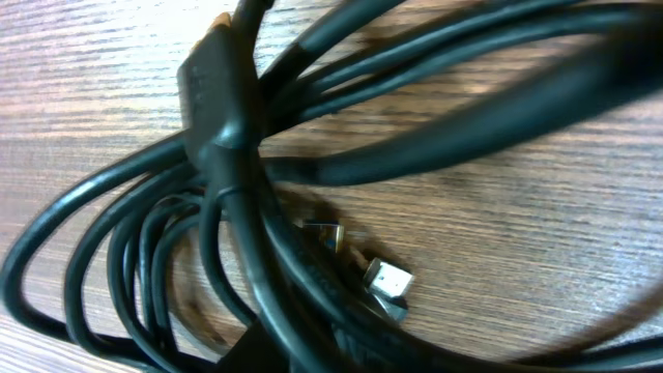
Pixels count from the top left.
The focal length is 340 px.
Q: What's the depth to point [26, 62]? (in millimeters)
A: 130 mm.
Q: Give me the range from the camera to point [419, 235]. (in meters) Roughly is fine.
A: 0.10 m.
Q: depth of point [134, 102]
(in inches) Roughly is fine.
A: 5 in.
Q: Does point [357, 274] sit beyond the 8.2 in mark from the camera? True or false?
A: False.
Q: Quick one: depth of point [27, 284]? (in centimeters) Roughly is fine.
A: 19 cm.
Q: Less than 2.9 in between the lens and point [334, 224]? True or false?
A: False.
